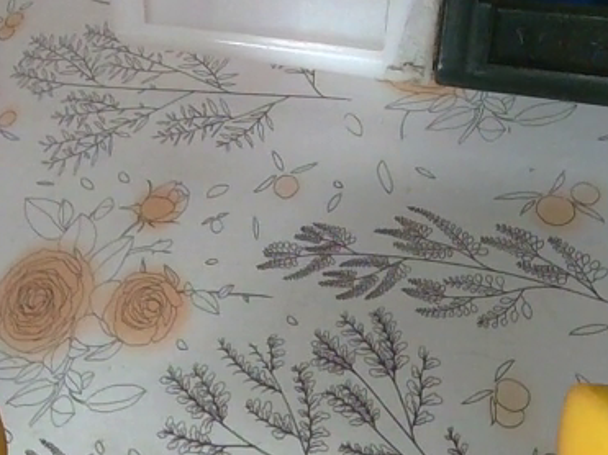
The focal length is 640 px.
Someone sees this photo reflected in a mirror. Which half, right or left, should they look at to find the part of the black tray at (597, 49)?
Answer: Left
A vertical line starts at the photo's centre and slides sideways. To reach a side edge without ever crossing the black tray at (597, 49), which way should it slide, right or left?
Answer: Left
